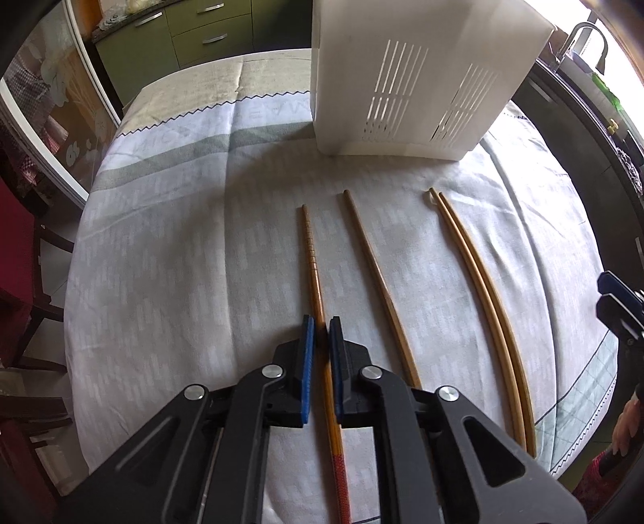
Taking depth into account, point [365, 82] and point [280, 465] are 8.5 inches apart.
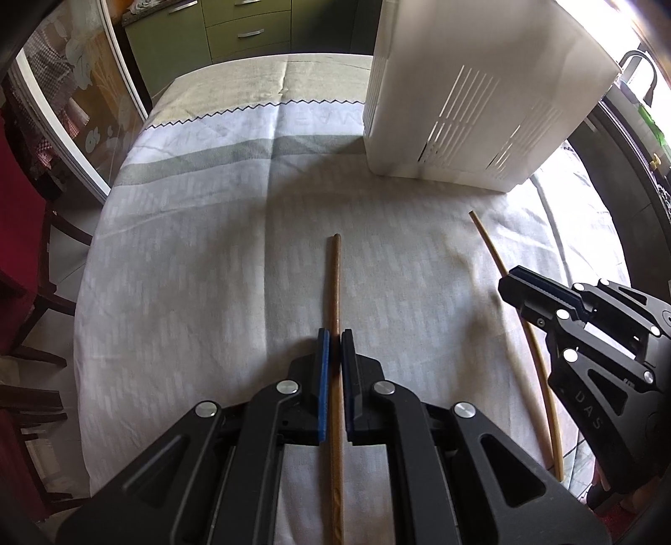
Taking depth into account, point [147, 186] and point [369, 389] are 8.1 inches apart.
